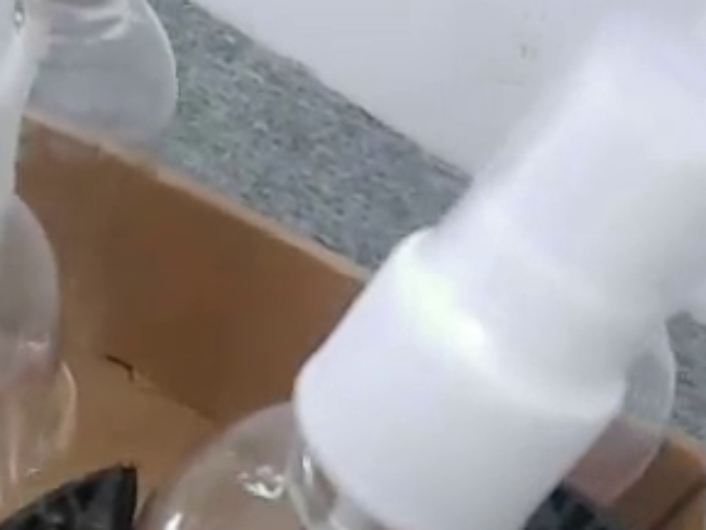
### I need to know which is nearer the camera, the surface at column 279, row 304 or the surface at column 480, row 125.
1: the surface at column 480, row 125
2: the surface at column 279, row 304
2: the surface at column 279, row 304

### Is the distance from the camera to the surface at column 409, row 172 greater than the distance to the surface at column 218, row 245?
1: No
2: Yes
2: Yes

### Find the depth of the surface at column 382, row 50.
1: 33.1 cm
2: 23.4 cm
1: 33.1 cm

